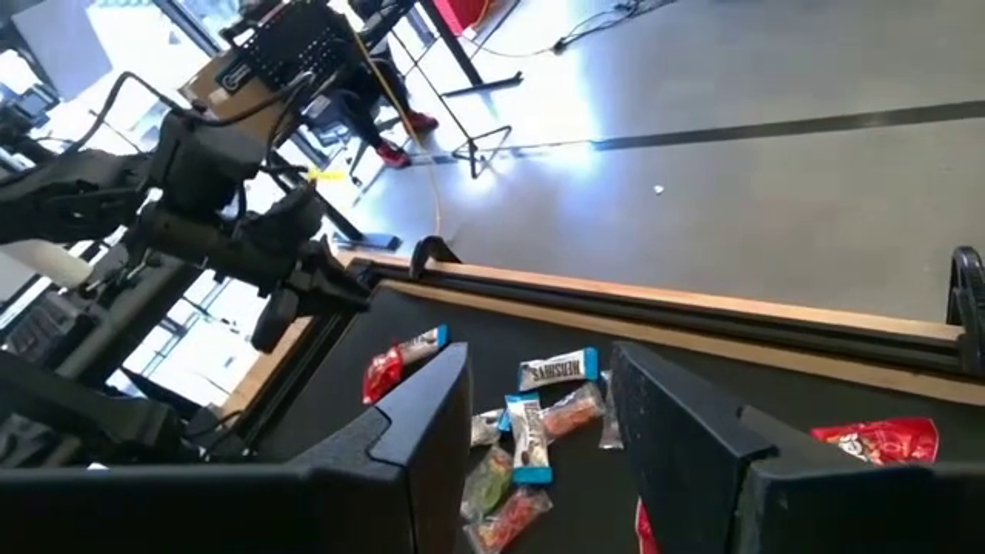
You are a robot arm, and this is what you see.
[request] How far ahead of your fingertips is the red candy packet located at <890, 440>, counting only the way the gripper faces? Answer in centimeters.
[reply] 16.2cm
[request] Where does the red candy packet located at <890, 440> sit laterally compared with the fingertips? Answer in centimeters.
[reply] Right 23.7cm
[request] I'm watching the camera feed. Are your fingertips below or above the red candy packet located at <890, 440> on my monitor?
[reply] Above
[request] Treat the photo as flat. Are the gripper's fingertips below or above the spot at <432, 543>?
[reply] Above
